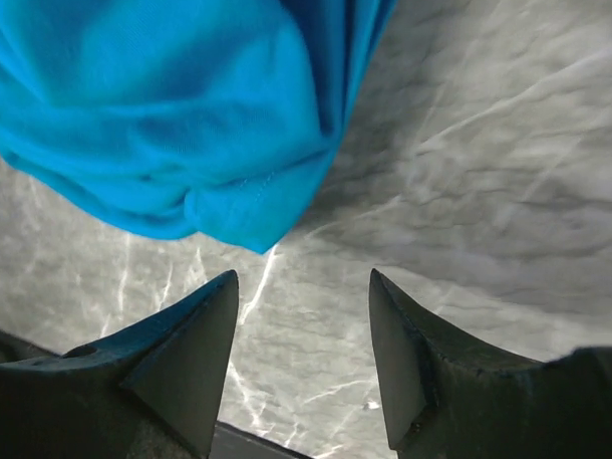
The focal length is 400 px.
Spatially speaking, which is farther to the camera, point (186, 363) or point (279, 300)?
point (279, 300)

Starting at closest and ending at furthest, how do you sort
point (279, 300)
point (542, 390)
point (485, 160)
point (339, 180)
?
1. point (542, 390)
2. point (485, 160)
3. point (339, 180)
4. point (279, 300)

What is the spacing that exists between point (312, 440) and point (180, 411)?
0.611ft

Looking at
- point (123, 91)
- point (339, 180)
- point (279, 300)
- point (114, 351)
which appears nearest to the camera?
point (114, 351)

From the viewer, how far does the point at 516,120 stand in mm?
118

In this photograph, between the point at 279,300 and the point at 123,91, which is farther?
the point at 279,300

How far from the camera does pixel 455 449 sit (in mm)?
60

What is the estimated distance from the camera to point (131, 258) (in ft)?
0.76

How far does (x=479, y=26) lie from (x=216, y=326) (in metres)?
0.12

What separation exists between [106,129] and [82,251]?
15.5cm

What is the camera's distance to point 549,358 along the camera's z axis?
151 millimetres

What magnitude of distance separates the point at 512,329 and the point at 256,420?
0.18 m

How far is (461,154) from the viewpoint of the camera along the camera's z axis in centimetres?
13.0

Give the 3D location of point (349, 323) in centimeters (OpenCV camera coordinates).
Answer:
(2.1, 4.5, 18.6)

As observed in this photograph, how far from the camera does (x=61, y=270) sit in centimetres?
27.1

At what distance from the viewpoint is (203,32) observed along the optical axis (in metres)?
0.09

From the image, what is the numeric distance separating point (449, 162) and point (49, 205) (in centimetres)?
23.0

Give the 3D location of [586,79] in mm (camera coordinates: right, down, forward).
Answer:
(78, -42, 107)

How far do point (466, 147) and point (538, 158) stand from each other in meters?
0.02

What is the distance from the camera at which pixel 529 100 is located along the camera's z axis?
0.376 feet

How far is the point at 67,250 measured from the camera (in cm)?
25.5

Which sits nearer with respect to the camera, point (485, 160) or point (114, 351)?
point (114, 351)

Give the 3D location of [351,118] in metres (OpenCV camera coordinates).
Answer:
(0.016, -0.039, 0.139)
